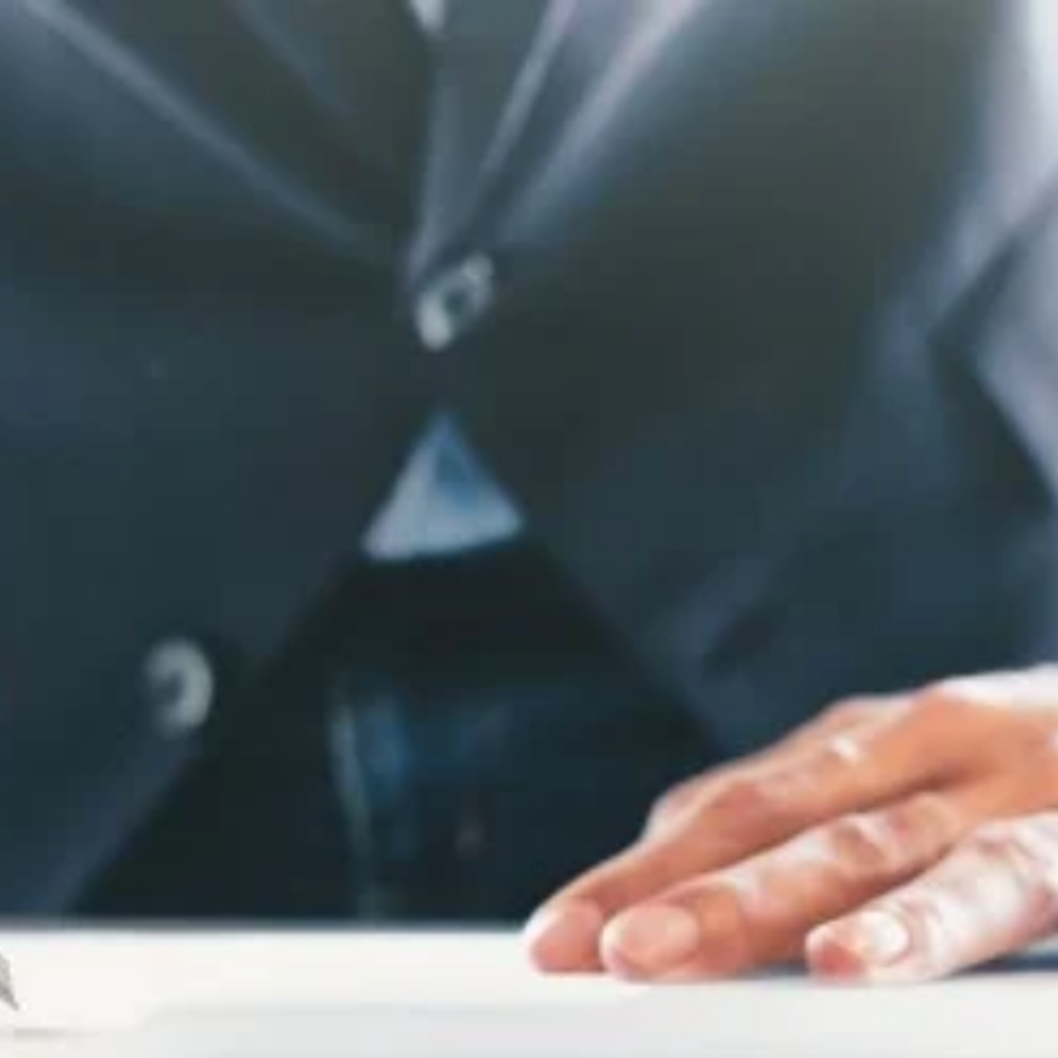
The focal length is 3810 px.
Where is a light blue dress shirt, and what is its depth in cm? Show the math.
Pixel: (442, 504)
Endpoints: (367, 556), (486, 470)
Size in pixels = sqrt((486 - 367)**2 + (556 - 470)**2) = 147 px
Physical size ~ 3.7 cm
Distance from the camera = focal length * physical size / size in pixels = 3810 * 3.7 / 147 = 95.9 cm
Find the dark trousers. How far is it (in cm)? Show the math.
Pixel: (419, 757)
Endpoints: (89, 896), (641, 674)
Size in pixels = sqrt((641 - 89)**2 + (896 - 674)**2) = 595 px
Physical size ~ 15.1 cm
Distance from the camera = focal length * physical size / size in pixels = 3810 * 15.1 / 595 = 96.7 cm
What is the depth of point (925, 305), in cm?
98.7
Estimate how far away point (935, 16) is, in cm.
98.8
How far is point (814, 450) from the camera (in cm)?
97.5
